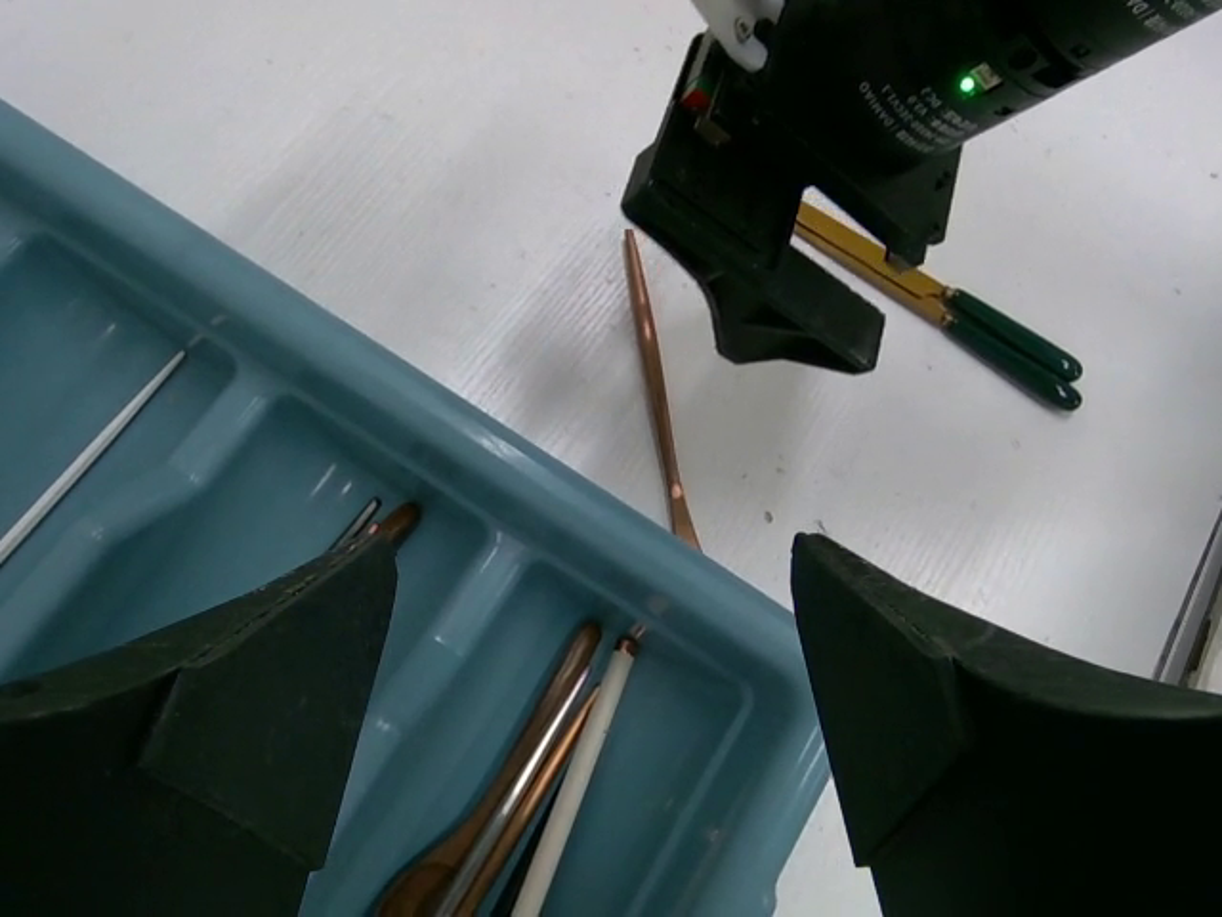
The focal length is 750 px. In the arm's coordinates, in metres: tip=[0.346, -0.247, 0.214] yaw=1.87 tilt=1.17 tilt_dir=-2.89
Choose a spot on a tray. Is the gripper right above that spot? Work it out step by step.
Tray: at (287, 421)
Going straight down, the gripper lands at: (558, 623)
Error right in the picture ≈ -0.113 m
Error up in the picture ≈ 0.078 m
Picture right, in the arm's axes = (cos(yaw), sin(yaw)) = (cos(1.87), sin(1.87)) = (-0.295, 0.956)
Picture up, in the arm's axes = (-sin(yaw), cos(yaw)) = (-0.956, -0.295)
Move = error right × picture right + error up × picture up = -0.113 × (-0.295, 0.956) + 0.078 × (-0.956, -0.295) = (-0.041, -0.131) m
New position = tip + move = (0.346, -0.247) + (-0.041, -0.131) = (0.305, -0.378) m
Length of the move = √((-0.041)² + (-0.131)²) = 0.137 m
Lined up (within 0.02 m)? 0.137 ≥ 0.02, so no
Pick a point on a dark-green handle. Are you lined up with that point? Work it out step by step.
Dark-green handle: at (1062, 363)
Going straight down, the gripper lands at: (558, 623)
Error right in the picture ≈ 0.265 m
Error up in the picture ≈ 0.135 m
Picture right, in the arm's axes = (cos(yaw), sin(yaw)) = (cos(1.87), sin(1.87)) = (-0.295, 0.956)
Picture up, in the arm's axes = (-sin(yaw), cos(yaw)) = (-0.956, -0.295)
Move = error right × picture right + error up × picture up = 0.265 × (-0.295, 0.956) + 0.135 × (-0.956, -0.295) = (-0.207, 0.214) m
New position = tip + move = (0.346, -0.247) + (-0.207, 0.214) = (0.139, -0.033) m
Length of the move = √((-0.207)² + 0.214²) = 0.298 m
Lined up (within 0.02 m)? 0.298 ≥ 0.02, so no
